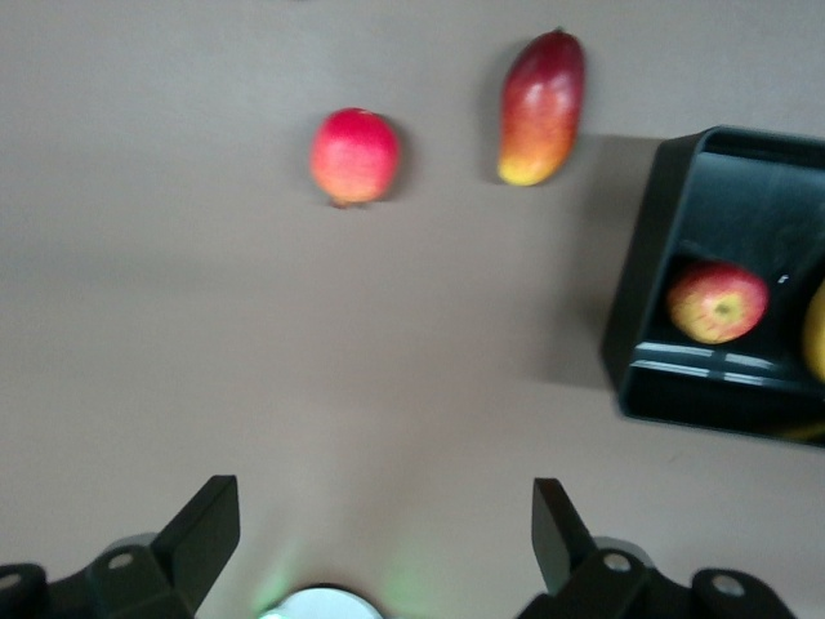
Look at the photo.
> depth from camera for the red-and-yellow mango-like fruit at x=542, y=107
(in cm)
about 39.2 centimeters
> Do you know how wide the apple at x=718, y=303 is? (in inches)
about 3.0 inches
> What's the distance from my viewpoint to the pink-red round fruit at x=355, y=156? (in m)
about 0.405 meters
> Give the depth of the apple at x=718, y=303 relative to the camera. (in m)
about 0.429 meters
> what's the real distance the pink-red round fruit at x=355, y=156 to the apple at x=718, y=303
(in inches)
about 13.1 inches
